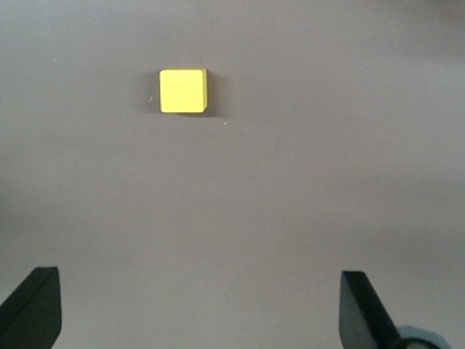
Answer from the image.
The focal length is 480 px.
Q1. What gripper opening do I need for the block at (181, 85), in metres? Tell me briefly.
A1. The block at (181, 85) is roughly 0.053 metres across.

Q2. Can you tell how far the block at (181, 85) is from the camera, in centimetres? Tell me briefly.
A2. The block at (181, 85) is at a depth of 54.7 centimetres.

